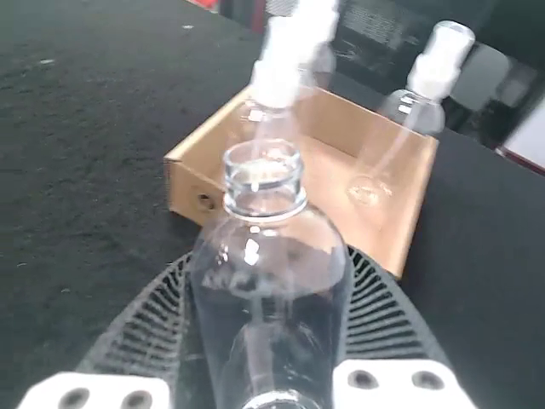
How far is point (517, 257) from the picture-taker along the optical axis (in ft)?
1.067

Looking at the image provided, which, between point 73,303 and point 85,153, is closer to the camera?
point 73,303

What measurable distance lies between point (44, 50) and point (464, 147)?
17.37 inches

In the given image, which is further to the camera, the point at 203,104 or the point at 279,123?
the point at 203,104

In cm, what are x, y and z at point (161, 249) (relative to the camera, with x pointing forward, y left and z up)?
(26.2, 7.3, -3.3)

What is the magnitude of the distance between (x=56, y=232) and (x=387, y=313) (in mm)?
234

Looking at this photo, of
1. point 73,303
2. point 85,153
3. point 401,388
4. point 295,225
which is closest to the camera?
point 401,388

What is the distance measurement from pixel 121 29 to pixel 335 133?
0.270 metres

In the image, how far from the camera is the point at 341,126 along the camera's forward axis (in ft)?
1.175

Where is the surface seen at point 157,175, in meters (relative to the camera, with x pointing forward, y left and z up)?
(0.305, 0.088, 0.019)

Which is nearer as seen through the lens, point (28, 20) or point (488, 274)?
point (488, 274)

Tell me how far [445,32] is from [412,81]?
0.041 metres

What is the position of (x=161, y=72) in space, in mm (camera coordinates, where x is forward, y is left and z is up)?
(396, 109, 130)

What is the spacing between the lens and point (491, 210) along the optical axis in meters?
0.359

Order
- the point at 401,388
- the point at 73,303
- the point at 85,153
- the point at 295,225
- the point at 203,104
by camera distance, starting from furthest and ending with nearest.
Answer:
the point at 203,104, the point at 85,153, the point at 73,303, the point at 295,225, the point at 401,388

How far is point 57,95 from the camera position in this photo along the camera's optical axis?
13.52 inches

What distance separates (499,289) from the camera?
0.299 metres

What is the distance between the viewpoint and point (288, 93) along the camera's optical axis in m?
0.215

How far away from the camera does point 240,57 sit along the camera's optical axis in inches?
17.52

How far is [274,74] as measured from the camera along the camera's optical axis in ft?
0.681

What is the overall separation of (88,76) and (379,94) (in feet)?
1.033

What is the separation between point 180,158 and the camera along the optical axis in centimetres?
25.2

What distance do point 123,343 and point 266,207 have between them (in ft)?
0.141
